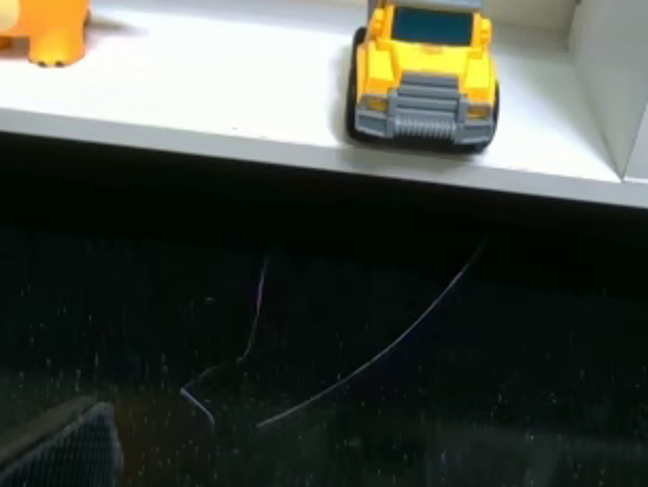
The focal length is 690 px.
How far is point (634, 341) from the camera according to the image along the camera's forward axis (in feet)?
1.10

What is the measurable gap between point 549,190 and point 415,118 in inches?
2.74

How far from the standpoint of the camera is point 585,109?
1.114ft

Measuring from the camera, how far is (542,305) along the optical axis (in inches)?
14.00

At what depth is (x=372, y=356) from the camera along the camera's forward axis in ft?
1.06

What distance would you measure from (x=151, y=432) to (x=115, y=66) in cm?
17.9

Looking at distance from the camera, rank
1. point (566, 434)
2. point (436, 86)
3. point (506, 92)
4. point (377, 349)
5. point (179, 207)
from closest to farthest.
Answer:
point (436, 86)
point (566, 434)
point (377, 349)
point (506, 92)
point (179, 207)

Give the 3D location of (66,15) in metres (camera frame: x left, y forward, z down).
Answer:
(0.118, 0.335, -0.106)

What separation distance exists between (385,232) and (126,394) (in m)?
0.17

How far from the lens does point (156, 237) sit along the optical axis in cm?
39.3

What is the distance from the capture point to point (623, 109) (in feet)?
0.96

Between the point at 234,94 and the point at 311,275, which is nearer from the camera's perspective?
the point at 234,94

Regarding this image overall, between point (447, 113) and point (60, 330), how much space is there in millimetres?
202

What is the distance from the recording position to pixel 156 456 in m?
0.27

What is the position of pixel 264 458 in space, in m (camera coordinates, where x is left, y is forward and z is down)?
(0.022, 0.275, 0.084)

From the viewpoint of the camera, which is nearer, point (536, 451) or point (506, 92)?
point (536, 451)

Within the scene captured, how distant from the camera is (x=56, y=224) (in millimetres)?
399

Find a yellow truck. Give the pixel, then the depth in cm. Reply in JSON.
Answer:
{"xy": [425, 49], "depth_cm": 26.6}
